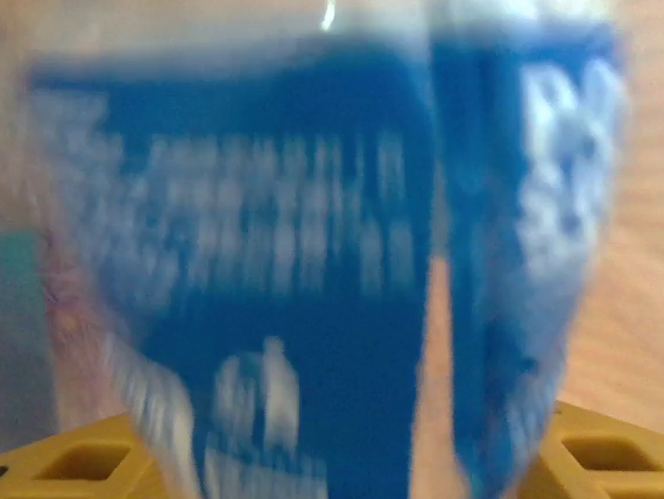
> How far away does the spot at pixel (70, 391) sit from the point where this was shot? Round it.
20 cm
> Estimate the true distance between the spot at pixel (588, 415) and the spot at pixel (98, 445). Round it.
8 cm
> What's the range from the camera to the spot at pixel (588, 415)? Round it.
8 cm
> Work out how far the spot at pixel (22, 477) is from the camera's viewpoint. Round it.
6 cm
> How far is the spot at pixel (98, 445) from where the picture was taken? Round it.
7 cm
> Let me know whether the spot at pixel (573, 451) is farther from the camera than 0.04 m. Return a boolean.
True
